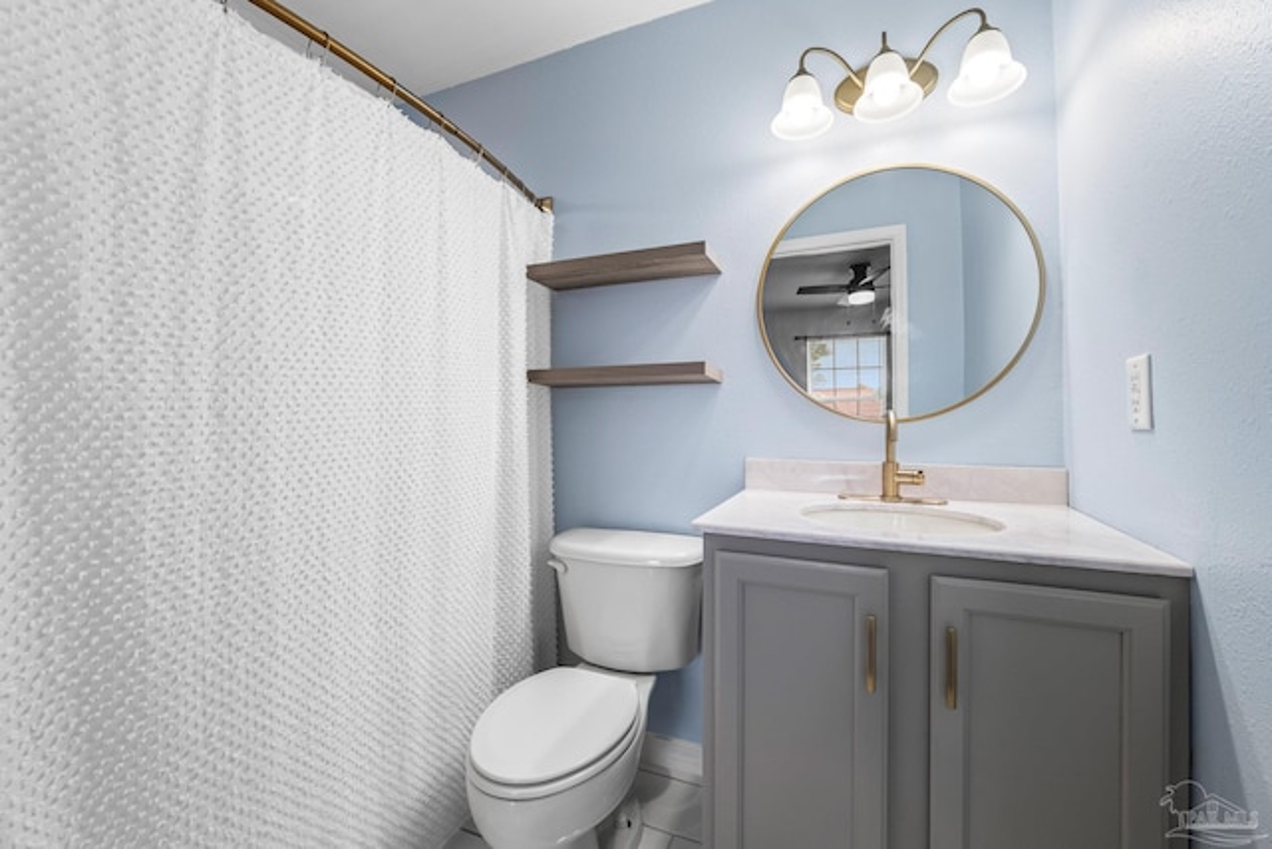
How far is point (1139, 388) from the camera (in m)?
0.893
